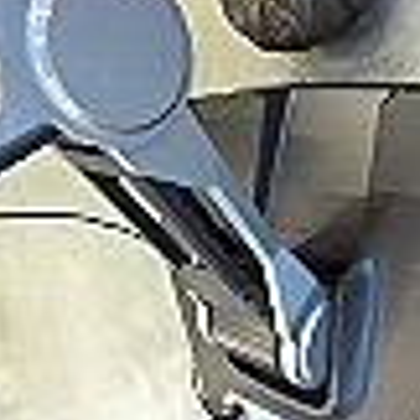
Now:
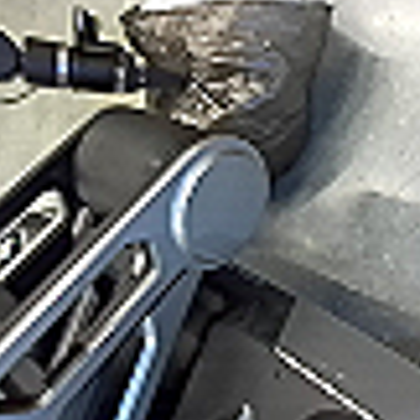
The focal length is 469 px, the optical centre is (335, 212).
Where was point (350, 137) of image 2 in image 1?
out of view
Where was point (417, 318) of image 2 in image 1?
out of view
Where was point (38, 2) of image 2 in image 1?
out of view
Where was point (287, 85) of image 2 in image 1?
out of view
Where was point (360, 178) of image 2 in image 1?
out of view
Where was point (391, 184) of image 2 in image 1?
out of view
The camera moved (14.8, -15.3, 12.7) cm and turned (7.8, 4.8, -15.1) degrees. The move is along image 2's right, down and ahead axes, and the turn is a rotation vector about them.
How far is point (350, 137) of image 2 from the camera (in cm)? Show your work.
Match in image 1: out of view, so can't triangulate
Depth ≈ 69.3 cm
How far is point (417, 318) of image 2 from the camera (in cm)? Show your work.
Match in image 1: out of view, so can't triangulate
Depth ≈ 60.9 cm
